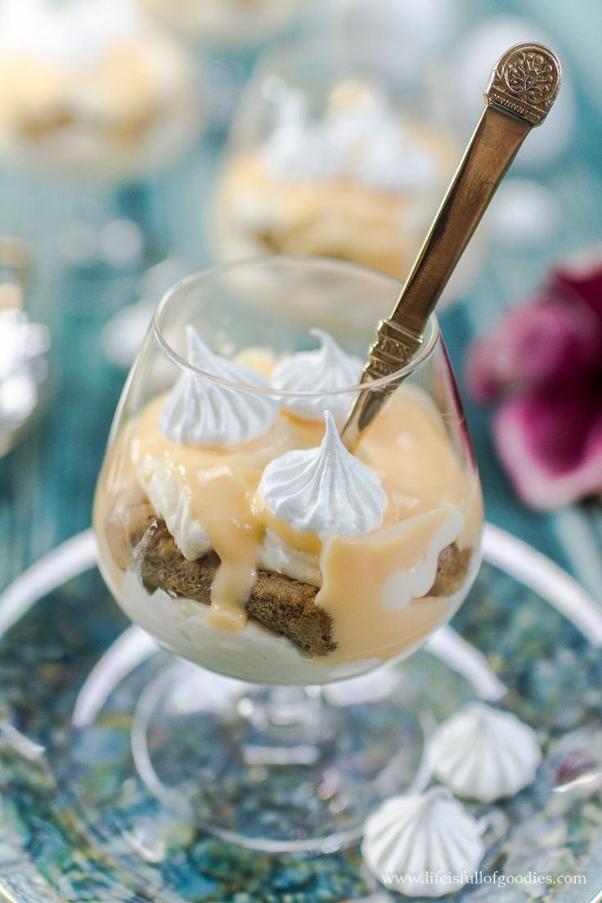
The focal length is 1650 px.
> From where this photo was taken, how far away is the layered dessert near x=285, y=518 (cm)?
Somewhere near 33.0 cm.
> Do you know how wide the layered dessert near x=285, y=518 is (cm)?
Roughly 8.0 cm.
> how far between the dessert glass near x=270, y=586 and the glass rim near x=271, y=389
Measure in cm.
Just about 4.0 cm.
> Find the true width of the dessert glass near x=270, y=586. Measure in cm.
That'd be about 8.0 cm.
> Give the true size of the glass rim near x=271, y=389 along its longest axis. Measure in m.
My estimate is 0.060 m.
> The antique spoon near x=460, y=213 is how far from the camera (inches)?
Approximately 12.8 in.
